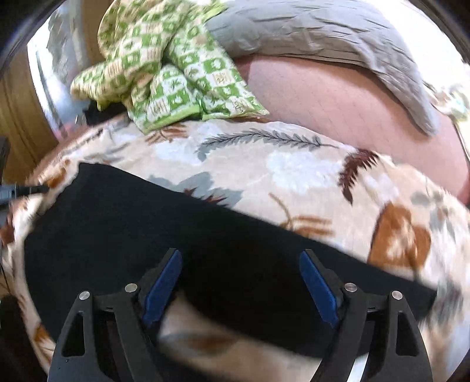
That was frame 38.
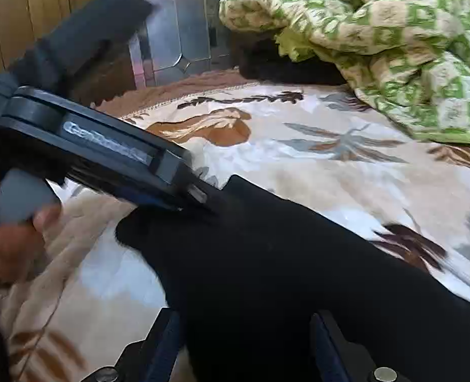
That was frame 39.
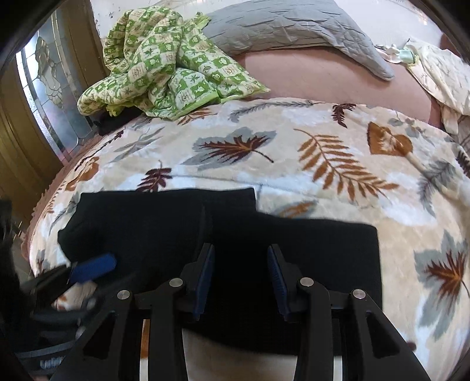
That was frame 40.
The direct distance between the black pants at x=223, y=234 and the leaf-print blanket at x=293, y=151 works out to 7.1 inches.
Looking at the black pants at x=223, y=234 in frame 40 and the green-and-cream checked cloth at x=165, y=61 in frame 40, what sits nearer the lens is the black pants.
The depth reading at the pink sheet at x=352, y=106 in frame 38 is 10.9 inches.
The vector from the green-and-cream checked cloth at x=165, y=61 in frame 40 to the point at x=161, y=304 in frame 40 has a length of 20.0 inches.
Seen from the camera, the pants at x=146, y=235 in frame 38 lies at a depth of 6.5 inches.
